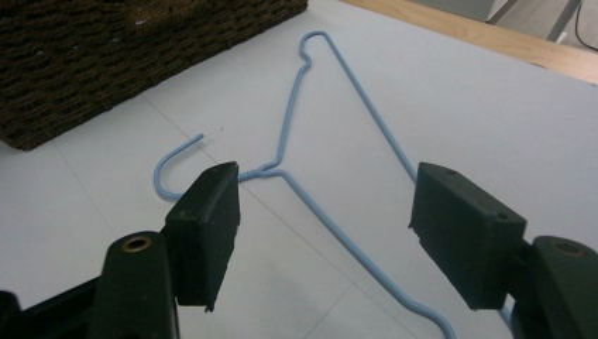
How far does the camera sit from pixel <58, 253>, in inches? 8.5 inches.
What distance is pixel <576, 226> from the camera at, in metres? 0.203 metres.
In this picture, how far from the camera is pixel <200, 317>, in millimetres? 183 millimetres.
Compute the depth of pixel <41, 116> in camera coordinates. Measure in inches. 10.8 inches.
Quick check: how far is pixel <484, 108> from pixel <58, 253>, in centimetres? 36.5 centimetres.
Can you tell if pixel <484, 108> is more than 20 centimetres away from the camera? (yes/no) Yes.
